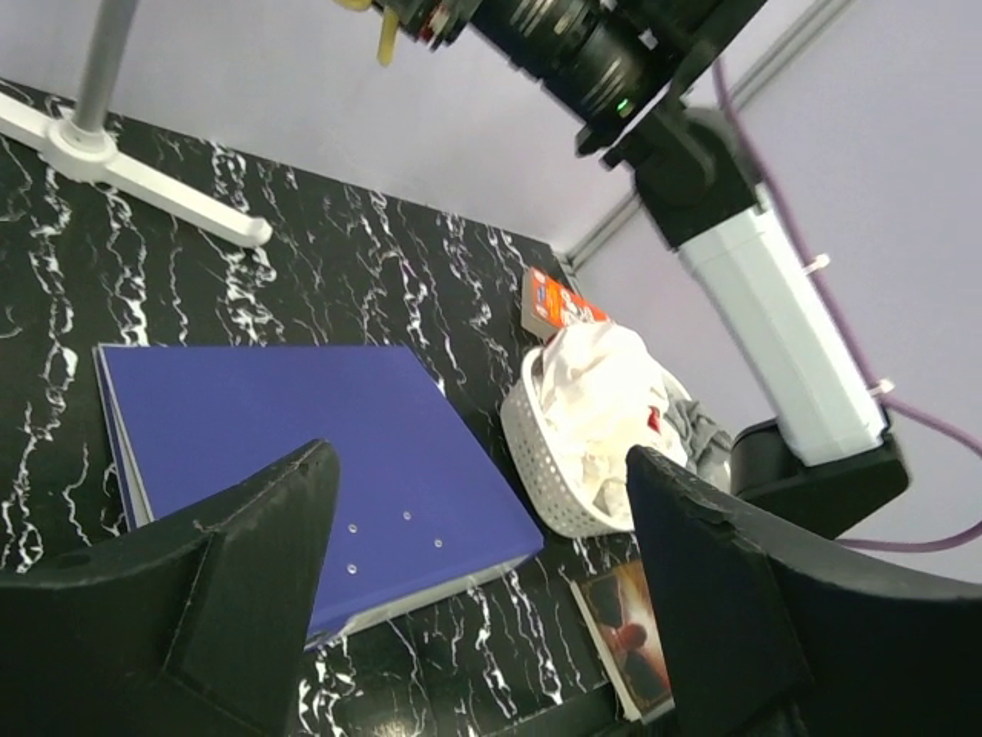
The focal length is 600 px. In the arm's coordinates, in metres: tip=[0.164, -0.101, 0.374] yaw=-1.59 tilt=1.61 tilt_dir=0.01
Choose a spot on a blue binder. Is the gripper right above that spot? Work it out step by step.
Blue binder: pixel (431, 522)
Spot straight below the gripper: (147, 734)
Offset right in the image ≈ 0.152 m
Offset up in the image ≈ 0.169 m
Image right, in the arm's axes = (cos(yaw), sin(yaw)) = (cos(-1.59), sin(-1.59)) = (-0.019, -1.000)
Image up, in the arm's axes = (-sin(yaw), cos(yaw)) = (1.000, -0.019)
Move = offset right × image right + offset up × image up = 0.152 × (-0.019, -1.000) + 0.169 × (1.000, -0.019) = (0.166, -0.155) m
Goal = tip + move = (0.164, -0.101) + (0.166, -0.155) = (0.330, -0.256) m
Distance to move = √(0.166² + (-0.155)²) = 0.227 m
Lined up (within 0.02 m)? 0.227 ≥ 0.02, so no
